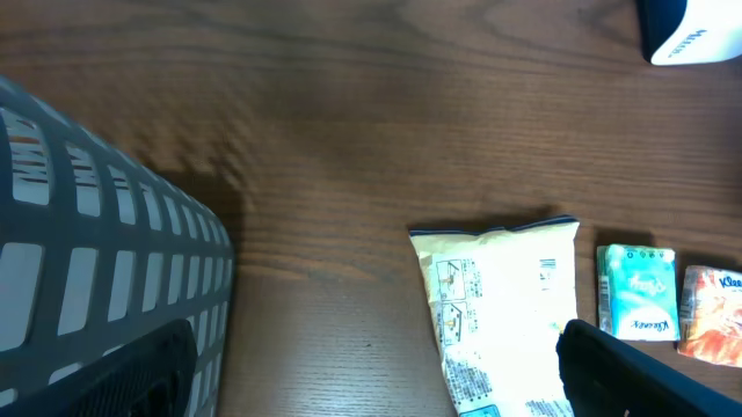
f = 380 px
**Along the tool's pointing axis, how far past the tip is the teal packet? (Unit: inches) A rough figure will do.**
6 inches ahead.

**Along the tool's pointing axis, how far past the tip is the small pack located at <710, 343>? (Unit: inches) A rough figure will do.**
6 inches ahead.

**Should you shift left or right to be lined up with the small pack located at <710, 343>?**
Right, as far as I can tell.

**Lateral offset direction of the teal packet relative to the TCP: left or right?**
I'm going with right.

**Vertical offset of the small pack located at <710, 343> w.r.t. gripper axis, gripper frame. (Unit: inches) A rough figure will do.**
6 inches down relative to the gripper axis.

